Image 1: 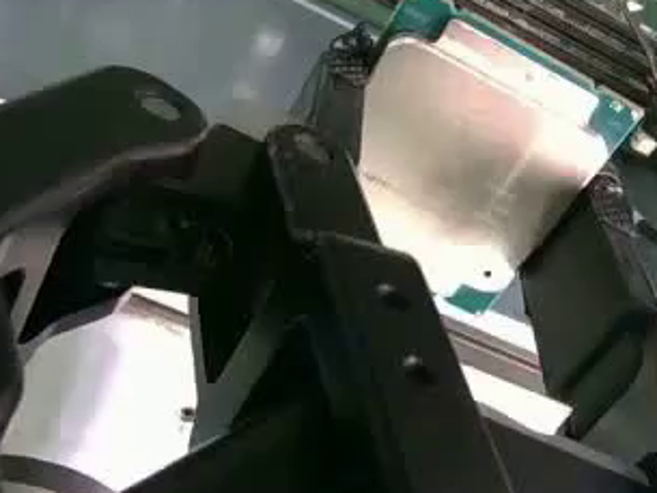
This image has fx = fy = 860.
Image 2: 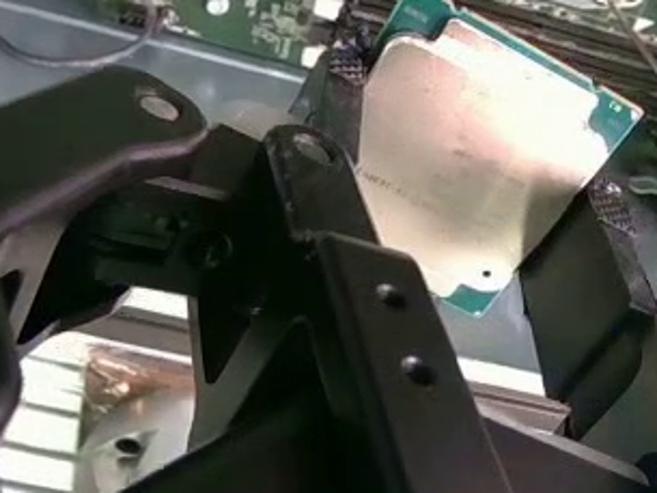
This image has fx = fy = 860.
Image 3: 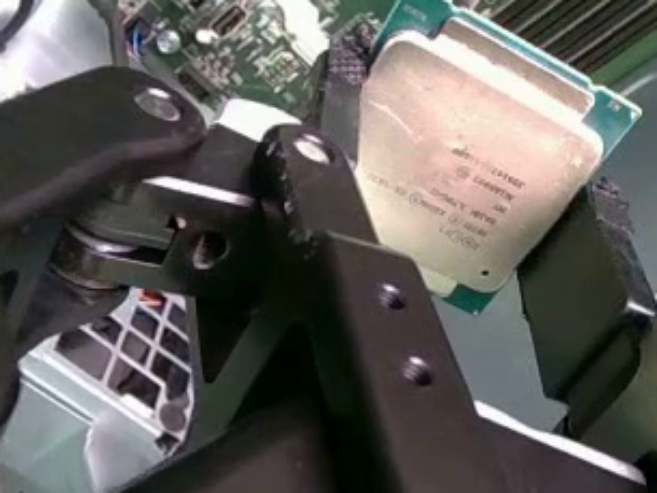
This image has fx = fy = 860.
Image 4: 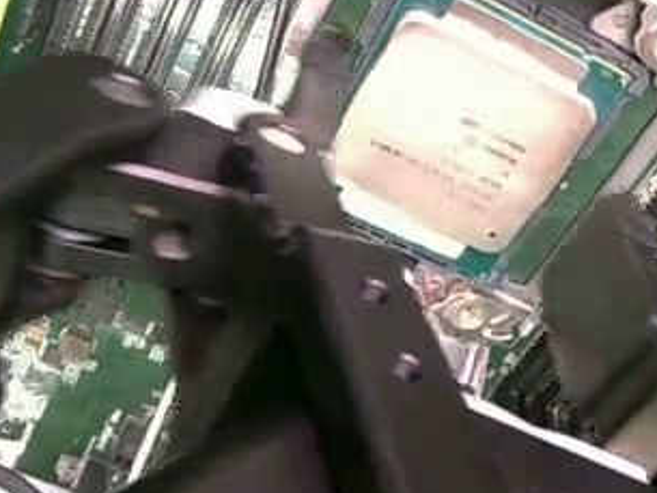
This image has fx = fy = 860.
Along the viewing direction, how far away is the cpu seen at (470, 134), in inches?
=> 6.2 inches.
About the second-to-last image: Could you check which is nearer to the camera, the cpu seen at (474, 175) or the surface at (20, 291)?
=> The surface at (20, 291).
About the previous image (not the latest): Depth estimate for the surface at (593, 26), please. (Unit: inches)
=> 10.8 inches.
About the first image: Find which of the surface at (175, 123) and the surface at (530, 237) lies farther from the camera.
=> The surface at (530, 237).
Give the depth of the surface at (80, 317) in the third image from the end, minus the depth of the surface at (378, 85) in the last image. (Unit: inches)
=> -1.9 inches.
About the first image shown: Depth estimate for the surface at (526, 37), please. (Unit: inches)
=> 12.5 inches.
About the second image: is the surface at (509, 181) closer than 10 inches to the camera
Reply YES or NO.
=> YES.
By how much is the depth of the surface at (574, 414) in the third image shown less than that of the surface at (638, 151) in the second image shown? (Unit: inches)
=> 8.2 inches.
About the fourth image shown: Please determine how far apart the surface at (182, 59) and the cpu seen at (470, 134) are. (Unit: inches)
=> 2.2 inches.
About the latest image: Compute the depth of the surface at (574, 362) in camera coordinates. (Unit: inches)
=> 5.2 inches.
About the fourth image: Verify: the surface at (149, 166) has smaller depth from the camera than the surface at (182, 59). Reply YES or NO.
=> YES.
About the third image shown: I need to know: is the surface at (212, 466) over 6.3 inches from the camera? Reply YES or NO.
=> NO.
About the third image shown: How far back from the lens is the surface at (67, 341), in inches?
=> 11.4 inches.
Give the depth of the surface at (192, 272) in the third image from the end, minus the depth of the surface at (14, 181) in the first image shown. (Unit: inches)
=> 1.0 inches.
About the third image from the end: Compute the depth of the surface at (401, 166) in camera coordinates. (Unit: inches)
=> 5.8 inches.
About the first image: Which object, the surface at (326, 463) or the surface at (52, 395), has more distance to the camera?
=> The surface at (52, 395).
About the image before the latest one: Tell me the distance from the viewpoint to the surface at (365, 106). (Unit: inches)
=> 5.5 inches.
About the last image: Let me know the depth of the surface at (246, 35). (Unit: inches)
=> 6.3 inches.
